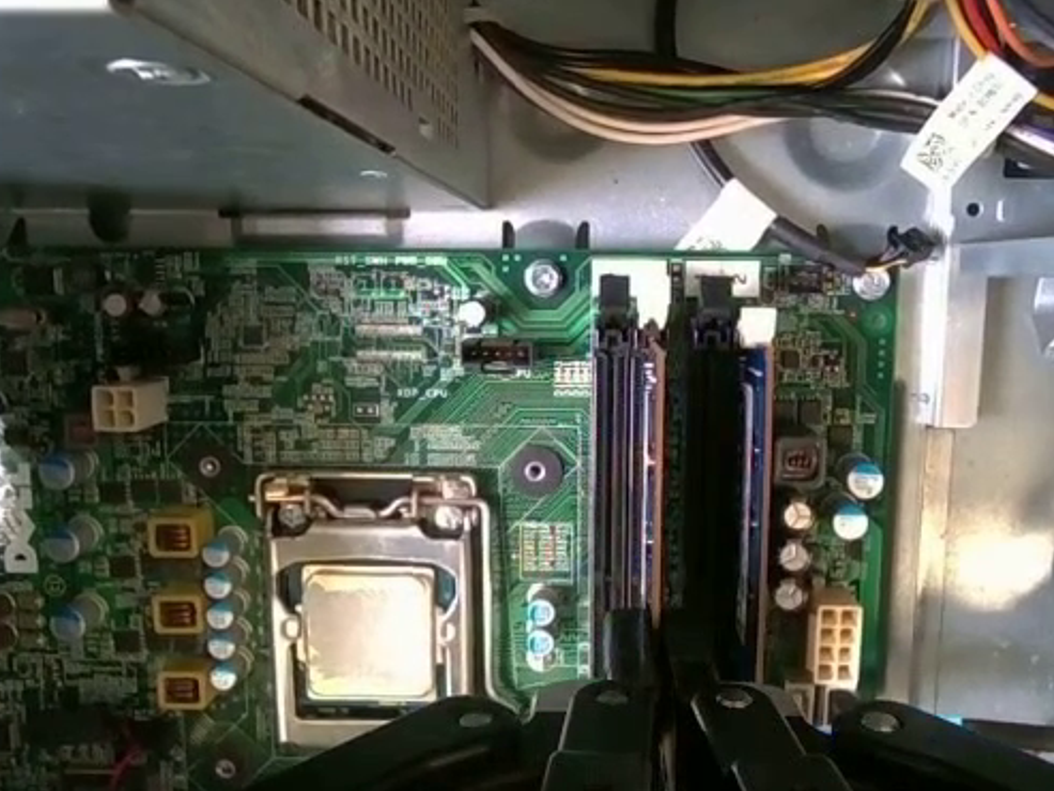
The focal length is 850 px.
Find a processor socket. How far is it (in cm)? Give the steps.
Position in the image: (377, 554)
Endpoints: (273, 613), (480, 593)
Apparent size = √((480 − 273)² + (613 − 593)²) = 208 px
True size ≈ 4.7 cm
Depth = focal length × true size / apparent size = 850 × 4.7 / 208 = 19.2 cm
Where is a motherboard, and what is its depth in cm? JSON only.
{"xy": [238, 505], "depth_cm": 19.4}
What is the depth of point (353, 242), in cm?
19.0
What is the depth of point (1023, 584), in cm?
21.2
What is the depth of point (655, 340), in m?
0.168
